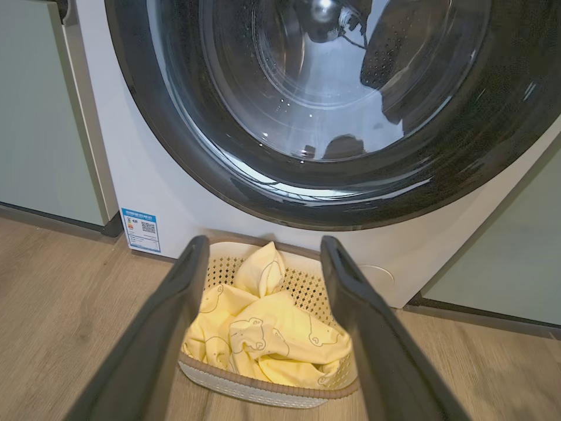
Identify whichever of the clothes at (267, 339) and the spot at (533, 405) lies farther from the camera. It would be the spot at (533, 405).
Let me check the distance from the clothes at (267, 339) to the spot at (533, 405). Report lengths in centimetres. My estimate is 56.8 centimetres.
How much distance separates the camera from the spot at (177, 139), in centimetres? Roughly 36.5 centimetres from the viewpoint.
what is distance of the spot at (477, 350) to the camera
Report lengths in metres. 0.616 metres or so.
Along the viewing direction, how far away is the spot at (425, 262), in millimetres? It's roughly 507 millimetres from the lens.
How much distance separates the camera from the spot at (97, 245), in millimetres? Roughly 626 millimetres.
